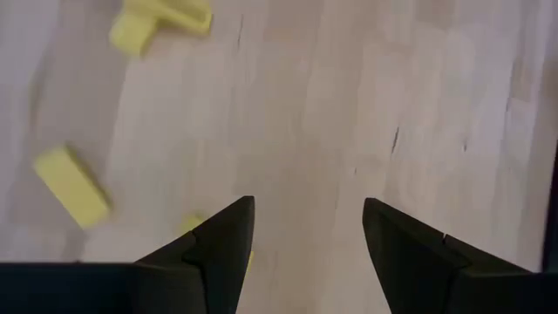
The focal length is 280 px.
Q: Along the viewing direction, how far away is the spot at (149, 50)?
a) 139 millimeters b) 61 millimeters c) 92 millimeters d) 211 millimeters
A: d
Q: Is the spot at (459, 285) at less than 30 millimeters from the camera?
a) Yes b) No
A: b
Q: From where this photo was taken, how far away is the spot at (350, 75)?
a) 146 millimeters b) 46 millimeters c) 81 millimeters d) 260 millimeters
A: d
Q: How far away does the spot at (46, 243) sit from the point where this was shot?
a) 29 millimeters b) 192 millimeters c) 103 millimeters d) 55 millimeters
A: b
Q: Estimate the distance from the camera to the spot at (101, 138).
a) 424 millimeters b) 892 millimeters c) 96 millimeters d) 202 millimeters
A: d
